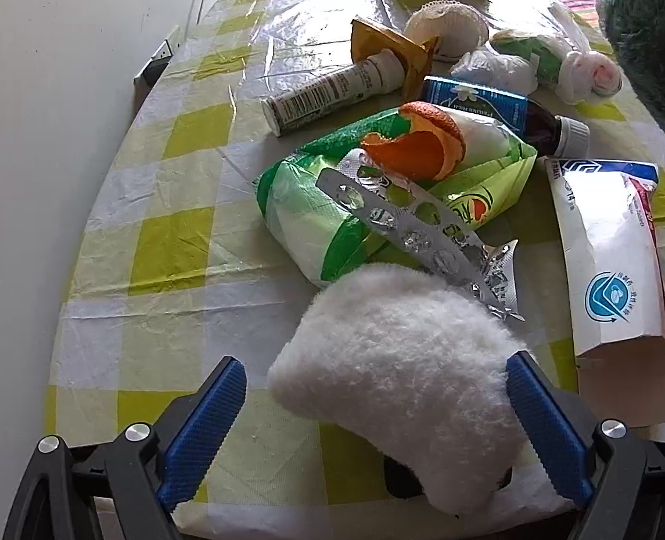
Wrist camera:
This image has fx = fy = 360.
> How far from the camera would you say the spot at (349, 331) is?
A: 26.5 centimeters B: 11.7 centimeters C: 17.7 centimeters
B
> How far from the camera would you say the spot at (500, 163) is?
A: 27.4 centimeters B: 9.1 centimeters C: 15.8 centimeters
C
> How far from the camera would you say the spot at (483, 500) is?
A: 36.8 centimeters B: 19.5 centimeters C: 10.3 centimeters D: 69.7 centimeters
C
> How far from the camera would you say the spot at (346, 178) is?
A: 26.3 centimeters B: 14.5 centimeters
B
